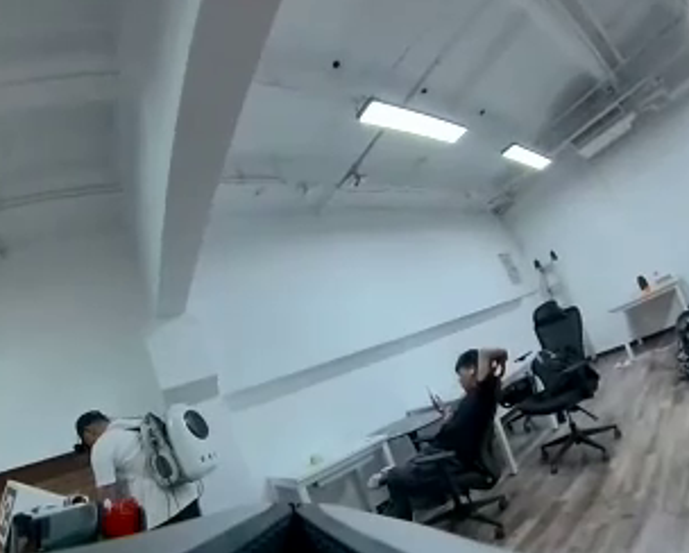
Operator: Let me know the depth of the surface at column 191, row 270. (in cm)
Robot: 183.8 centimeters
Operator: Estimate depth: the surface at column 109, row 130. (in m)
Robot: 1.930 meters
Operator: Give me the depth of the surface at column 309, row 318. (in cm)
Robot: 308.9 centimeters
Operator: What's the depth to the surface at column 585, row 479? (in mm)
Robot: 1793 millimeters
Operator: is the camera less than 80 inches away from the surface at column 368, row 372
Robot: no
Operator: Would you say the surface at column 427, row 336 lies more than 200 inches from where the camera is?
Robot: no
